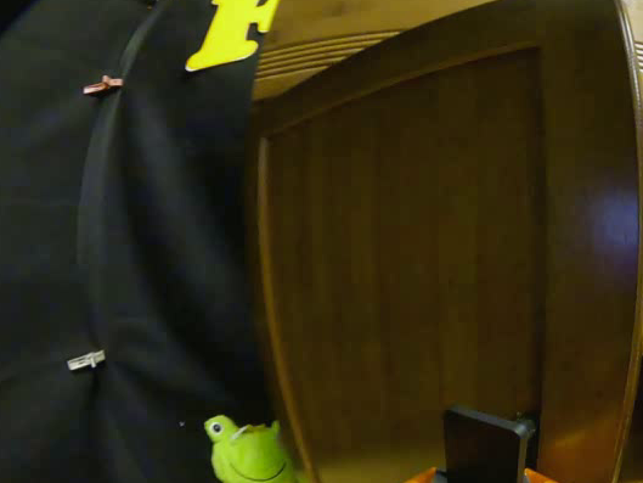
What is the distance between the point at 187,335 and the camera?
2.729 ft

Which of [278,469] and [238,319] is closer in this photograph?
[278,469]

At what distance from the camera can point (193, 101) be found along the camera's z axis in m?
0.809

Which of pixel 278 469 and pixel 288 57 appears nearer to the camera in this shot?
pixel 288 57

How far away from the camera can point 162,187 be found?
0.825 metres

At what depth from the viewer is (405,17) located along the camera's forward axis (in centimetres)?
27.2

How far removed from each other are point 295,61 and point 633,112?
0.282 meters

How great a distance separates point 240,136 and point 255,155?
1.698 feet

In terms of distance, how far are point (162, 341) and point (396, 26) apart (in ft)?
2.755

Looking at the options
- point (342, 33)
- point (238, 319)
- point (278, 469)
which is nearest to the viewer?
point (342, 33)

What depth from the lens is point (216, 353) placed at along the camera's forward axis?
82.0 centimetres

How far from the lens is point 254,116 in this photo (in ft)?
1.030

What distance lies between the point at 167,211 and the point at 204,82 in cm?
32.7

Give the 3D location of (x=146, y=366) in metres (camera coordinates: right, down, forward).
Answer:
(-0.459, 0.305, 0.850)

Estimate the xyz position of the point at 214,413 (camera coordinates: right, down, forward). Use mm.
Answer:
(-295, 436, 844)

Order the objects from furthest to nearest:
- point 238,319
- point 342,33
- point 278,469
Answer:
point 238,319
point 278,469
point 342,33

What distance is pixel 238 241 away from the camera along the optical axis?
78.6 cm

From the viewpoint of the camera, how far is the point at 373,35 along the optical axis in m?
0.281

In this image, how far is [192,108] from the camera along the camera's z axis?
31.84 inches

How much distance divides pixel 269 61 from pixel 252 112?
0.055 meters

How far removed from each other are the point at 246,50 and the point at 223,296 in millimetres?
602

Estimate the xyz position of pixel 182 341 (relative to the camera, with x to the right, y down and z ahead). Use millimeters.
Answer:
(-335, 232, 836)
